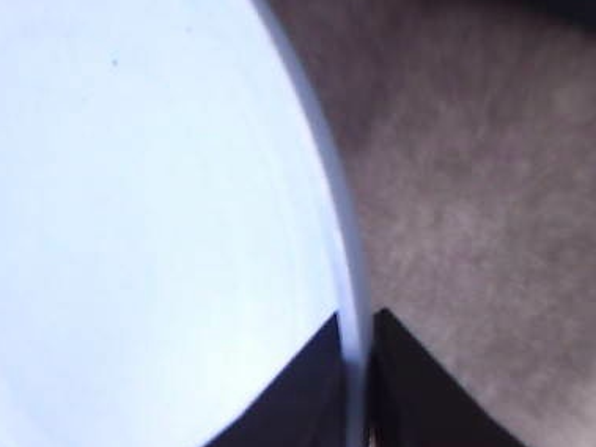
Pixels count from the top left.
**What depth does the camera see point (x=106, y=164) at?**
6.5 in

**Is point (x=461, y=446) nearer to the point the photo was taken from than point (x=398, y=277)?**
yes

**Which is farther out, point (x=88, y=255) or point (x=269, y=436)?**
point (x=88, y=255)

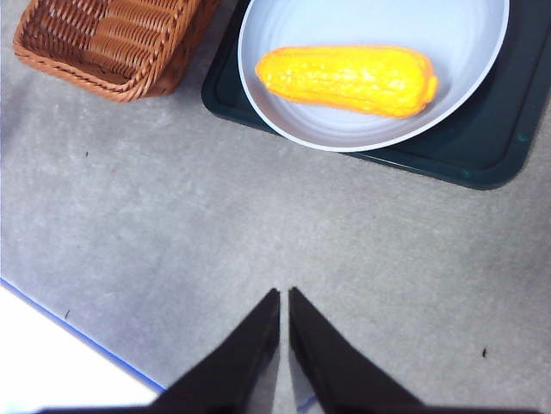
**What depth does the camera see point (x=54, y=209) at?**
15.8 in

**Is point (x=329, y=193) nearer to the point the photo was taken from than point (x=517, y=386)?**
no

**Which is farther out, point (x=7, y=159) or point (x=449, y=135)?**
point (x=7, y=159)

